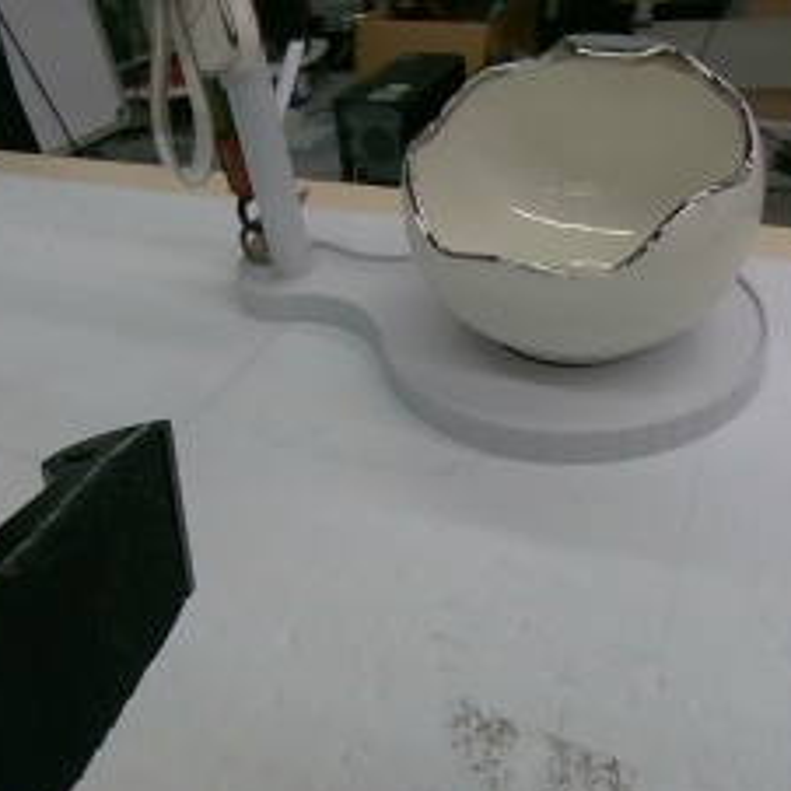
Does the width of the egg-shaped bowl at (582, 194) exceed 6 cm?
yes
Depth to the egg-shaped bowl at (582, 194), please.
Depth: 33.8 cm.
